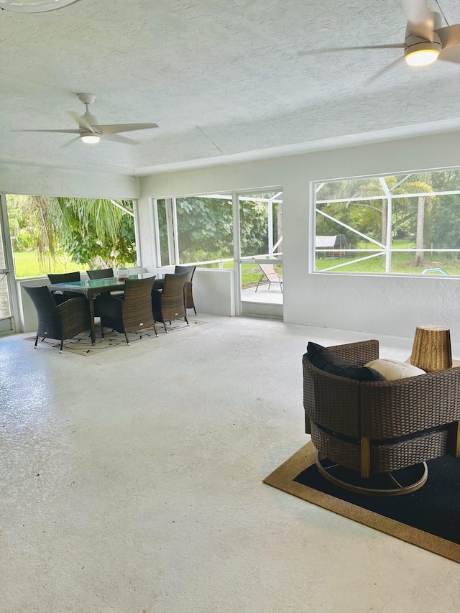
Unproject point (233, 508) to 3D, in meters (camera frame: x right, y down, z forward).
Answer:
(0.02, 1.03, 2.14)

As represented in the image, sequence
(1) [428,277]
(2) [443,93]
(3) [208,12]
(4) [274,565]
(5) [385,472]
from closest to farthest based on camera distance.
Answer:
(4) [274,565]
(5) [385,472]
(3) [208,12]
(2) [443,93]
(1) [428,277]

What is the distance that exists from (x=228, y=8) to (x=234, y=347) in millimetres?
3505

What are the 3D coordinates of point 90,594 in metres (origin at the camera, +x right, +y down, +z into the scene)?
(-0.55, 1.14, 1.65)

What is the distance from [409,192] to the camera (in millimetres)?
5398

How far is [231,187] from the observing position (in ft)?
22.6

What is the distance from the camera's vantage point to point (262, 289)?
7.00 m

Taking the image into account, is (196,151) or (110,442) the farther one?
(196,151)

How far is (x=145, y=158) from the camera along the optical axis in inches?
267

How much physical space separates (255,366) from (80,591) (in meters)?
2.94

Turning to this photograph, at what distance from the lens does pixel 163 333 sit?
6.04 meters

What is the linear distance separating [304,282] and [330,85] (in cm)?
290

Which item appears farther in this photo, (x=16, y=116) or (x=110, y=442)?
(x=16, y=116)

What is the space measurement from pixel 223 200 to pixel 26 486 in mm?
5691

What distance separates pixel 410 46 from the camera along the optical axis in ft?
7.95

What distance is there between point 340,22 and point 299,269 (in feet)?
12.6

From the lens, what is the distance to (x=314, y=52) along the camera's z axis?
277 centimetres

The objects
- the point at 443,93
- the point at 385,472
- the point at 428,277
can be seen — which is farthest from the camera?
the point at 428,277

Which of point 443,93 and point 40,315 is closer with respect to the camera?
point 443,93

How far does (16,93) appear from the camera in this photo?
3.95 meters

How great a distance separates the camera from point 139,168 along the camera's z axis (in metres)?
7.30

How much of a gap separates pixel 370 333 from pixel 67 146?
495 centimetres

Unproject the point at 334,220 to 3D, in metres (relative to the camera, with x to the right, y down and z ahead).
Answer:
(1.50, -1.23, 5.98)
